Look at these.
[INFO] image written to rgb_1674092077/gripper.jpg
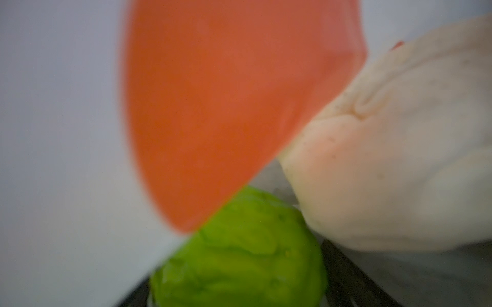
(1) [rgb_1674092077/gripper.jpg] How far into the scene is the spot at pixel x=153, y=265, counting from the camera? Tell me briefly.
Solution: Estimated at 0.082 metres.
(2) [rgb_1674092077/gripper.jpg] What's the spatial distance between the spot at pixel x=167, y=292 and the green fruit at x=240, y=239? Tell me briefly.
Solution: Just about 0.032 metres.
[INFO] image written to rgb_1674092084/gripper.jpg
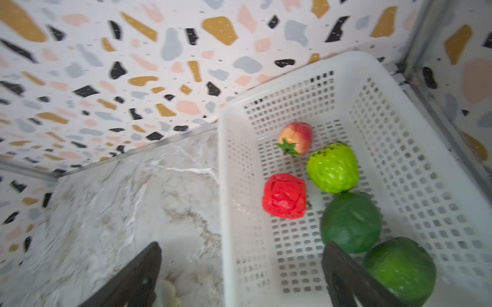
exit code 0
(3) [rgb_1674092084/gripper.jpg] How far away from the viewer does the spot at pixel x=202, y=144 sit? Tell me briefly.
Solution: The spot at pixel x=202, y=144 sits about 0.462 metres away.
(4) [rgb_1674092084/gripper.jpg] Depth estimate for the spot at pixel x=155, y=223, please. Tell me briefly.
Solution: About 0.412 metres from the camera.
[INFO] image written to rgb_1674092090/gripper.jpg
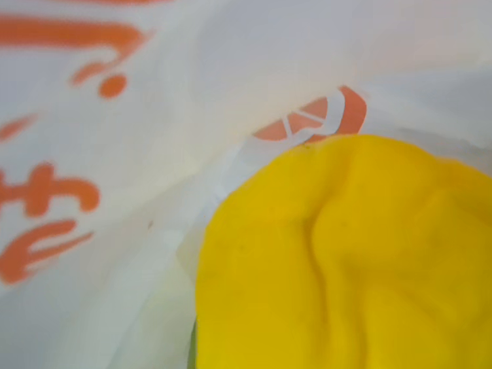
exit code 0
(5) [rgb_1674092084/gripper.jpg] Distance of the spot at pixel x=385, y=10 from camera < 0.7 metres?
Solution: yep
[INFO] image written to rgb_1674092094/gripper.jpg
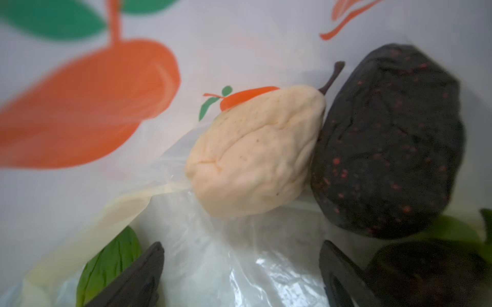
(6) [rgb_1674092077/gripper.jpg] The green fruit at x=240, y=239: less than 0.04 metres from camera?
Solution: nope
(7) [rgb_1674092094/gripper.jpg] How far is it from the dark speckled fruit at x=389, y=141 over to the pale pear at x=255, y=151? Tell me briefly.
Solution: It comes to 0.052 metres.
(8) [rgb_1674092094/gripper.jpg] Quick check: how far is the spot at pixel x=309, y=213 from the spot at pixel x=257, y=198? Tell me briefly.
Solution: ~0.052 metres
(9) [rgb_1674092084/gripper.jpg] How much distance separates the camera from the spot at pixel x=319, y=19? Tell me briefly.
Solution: 0.294 metres.
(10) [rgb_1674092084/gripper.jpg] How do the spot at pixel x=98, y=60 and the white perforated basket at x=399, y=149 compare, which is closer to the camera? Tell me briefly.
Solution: The closer one is the white perforated basket at x=399, y=149.
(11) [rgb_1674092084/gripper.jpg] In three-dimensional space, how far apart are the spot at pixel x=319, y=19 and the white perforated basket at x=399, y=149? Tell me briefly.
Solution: It's about 0.233 metres.
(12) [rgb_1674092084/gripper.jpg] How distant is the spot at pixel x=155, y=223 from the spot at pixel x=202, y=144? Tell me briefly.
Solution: 0.214 metres
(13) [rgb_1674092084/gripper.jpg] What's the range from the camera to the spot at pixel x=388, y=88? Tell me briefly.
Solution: Around 0.229 metres.
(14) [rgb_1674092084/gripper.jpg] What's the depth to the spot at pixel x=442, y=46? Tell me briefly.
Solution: It's about 0.297 metres away.
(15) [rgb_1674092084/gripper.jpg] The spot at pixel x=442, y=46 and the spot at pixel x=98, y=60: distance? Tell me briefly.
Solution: I get 0.628 metres.
